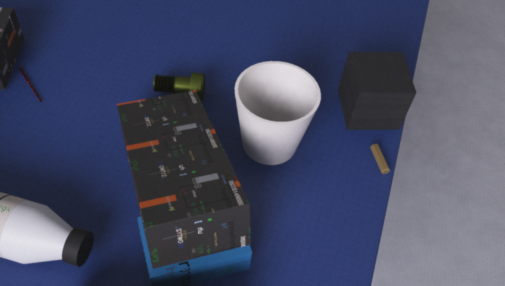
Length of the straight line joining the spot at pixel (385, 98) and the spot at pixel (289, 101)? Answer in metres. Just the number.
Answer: 0.10
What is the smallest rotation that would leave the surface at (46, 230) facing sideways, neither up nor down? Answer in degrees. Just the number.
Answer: 67
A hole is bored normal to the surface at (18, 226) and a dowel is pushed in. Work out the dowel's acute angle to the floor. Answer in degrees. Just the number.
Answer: 72
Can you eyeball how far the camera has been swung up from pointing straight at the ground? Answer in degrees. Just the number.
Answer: 38
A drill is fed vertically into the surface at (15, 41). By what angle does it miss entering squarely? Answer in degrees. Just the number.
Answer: 90
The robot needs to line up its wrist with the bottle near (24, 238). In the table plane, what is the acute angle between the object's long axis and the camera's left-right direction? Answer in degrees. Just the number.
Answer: 15
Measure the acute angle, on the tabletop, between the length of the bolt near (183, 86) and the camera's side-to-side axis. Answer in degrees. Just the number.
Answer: 4
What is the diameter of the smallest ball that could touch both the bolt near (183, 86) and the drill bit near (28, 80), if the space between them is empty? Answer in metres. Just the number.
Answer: 0.12
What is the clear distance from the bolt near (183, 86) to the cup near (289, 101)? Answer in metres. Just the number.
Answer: 0.05
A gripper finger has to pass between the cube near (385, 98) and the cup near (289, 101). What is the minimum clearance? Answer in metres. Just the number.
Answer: 0.05
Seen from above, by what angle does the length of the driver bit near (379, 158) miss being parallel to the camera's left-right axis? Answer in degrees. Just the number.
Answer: 77
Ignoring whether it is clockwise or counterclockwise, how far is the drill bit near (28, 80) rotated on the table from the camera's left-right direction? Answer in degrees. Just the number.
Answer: 54
